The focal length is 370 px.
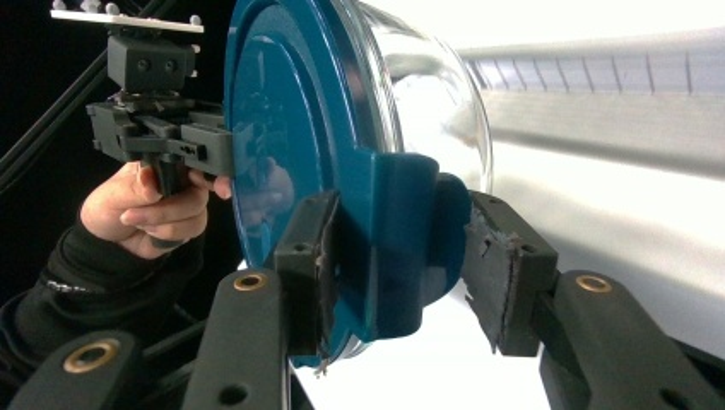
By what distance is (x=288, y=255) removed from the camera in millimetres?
64

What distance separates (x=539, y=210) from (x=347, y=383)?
235 millimetres

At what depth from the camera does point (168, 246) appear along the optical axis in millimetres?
315

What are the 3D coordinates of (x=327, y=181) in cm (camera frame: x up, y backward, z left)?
(0.6, -10.0, 0.9)

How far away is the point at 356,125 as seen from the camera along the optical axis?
3.49 inches

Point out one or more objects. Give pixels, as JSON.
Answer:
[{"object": "lid", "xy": [282, 128]}]

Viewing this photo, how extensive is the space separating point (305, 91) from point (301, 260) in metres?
0.06

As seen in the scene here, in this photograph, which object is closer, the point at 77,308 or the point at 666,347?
the point at 666,347

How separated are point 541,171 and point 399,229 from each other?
0.30 metres

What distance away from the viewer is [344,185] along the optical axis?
9.2 centimetres

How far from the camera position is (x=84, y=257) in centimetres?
32.2

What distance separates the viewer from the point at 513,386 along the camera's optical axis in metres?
0.26

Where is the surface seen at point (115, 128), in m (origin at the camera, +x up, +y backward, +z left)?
(0.045, -0.220, 0.147)

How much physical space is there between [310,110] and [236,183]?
0.396 feet

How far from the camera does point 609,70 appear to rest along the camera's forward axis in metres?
0.35

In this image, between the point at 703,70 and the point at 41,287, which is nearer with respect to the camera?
the point at 703,70

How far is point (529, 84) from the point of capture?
1.364 feet

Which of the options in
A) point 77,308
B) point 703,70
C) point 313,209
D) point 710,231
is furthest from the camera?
point 77,308
